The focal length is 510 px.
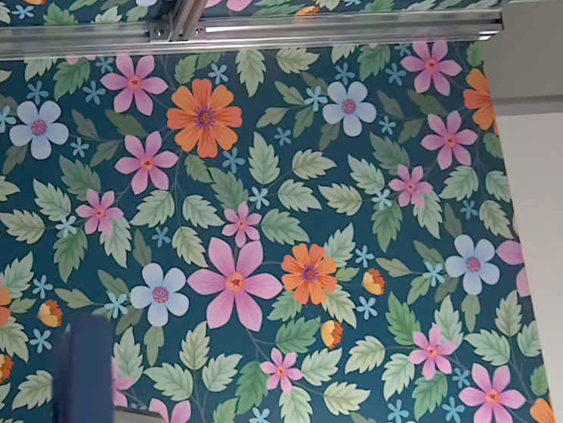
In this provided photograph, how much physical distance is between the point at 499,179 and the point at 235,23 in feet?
1.619

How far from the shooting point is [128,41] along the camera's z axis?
763mm

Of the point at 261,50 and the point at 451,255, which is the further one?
the point at 451,255

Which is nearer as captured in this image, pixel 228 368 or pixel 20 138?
pixel 20 138

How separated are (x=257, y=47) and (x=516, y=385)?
0.633 meters

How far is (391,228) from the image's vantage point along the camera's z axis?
0.911m

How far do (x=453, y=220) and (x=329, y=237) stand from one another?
0.207 meters

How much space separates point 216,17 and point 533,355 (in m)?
0.694

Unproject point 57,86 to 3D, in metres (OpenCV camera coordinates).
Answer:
(-0.337, -0.184, 0.726)

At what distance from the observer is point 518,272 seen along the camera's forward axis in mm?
983

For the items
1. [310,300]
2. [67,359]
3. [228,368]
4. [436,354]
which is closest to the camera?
[67,359]

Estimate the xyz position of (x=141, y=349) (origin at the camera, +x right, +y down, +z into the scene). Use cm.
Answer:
(-20.1, 19.1, 71.8)

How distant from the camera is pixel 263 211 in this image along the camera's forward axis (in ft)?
2.721

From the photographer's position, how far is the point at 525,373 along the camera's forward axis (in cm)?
95.5

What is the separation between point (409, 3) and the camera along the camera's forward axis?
3.031ft

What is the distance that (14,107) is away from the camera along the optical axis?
69.4 cm

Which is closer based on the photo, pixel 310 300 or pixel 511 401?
pixel 310 300

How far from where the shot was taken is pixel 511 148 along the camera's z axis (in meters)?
1.096

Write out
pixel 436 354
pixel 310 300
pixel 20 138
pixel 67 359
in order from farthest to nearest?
1. pixel 436 354
2. pixel 310 300
3. pixel 20 138
4. pixel 67 359

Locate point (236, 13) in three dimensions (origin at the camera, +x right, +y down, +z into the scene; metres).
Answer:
(-0.074, -0.281, 0.812)

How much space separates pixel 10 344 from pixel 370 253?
1.871 feet

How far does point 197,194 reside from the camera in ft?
2.594

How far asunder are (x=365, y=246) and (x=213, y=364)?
0.979ft
